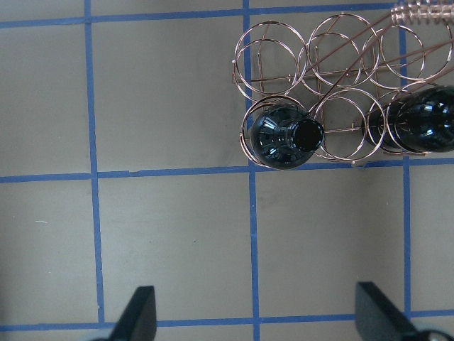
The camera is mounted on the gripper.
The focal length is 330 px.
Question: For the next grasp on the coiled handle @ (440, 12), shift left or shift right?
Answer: Right.

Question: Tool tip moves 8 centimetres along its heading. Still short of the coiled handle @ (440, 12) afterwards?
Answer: No.

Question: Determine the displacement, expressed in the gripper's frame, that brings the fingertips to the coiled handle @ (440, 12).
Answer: Right by 10.8 centimetres, up by 14.5 centimetres, forward by 3.6 centimetres.

